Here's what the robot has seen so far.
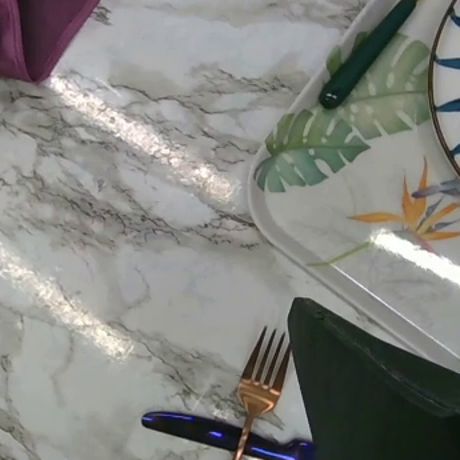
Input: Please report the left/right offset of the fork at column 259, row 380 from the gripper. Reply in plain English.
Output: Maybe 72 millimetres to the right.
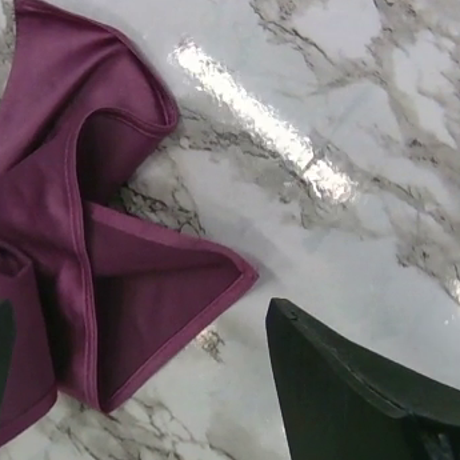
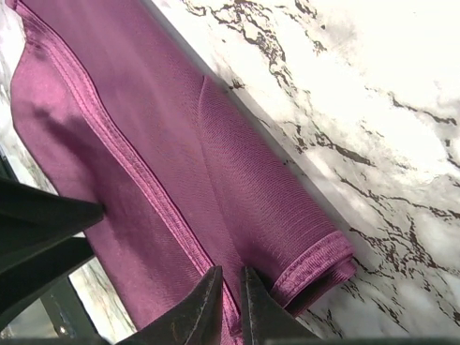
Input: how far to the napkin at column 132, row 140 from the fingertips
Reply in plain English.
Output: Approximately 90 millimetres.
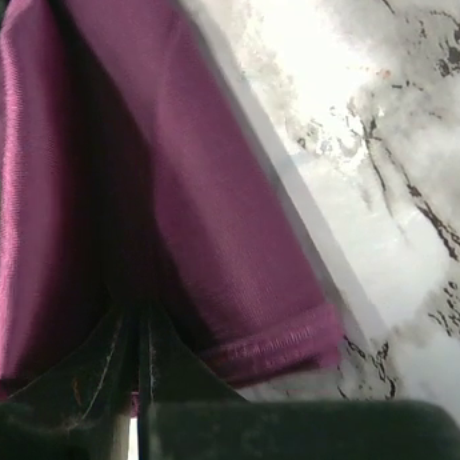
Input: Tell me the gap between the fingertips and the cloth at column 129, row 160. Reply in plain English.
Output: The gap is 43 millimetres.
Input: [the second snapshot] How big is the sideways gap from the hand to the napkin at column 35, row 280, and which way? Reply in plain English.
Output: Looks like 60 millimetres to the left.
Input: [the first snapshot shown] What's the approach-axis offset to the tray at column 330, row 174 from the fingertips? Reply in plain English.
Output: The tray at column 330, row 174 is 170 millimetres ahead.
